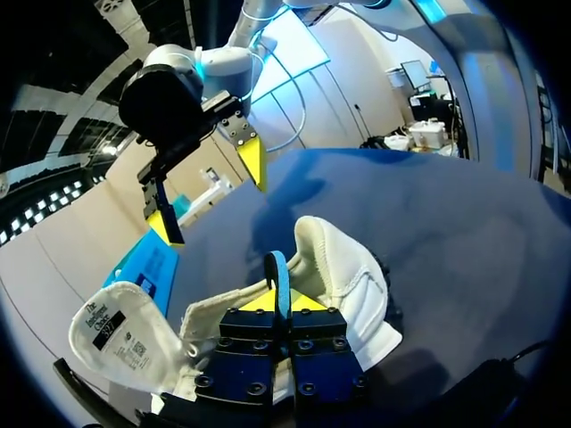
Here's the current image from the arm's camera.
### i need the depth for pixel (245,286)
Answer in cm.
I'd estimate 27.9 cm.

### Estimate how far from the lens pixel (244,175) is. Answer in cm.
The camera is 210.6 cm from pixel (244,175).

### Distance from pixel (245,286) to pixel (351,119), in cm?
Best guess: 235.0 cm.

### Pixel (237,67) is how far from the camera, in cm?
It's roughly 23.5 cm from the lens.

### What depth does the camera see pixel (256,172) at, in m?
Estimated at 0.127 m.

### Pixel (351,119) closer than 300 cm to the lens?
yes

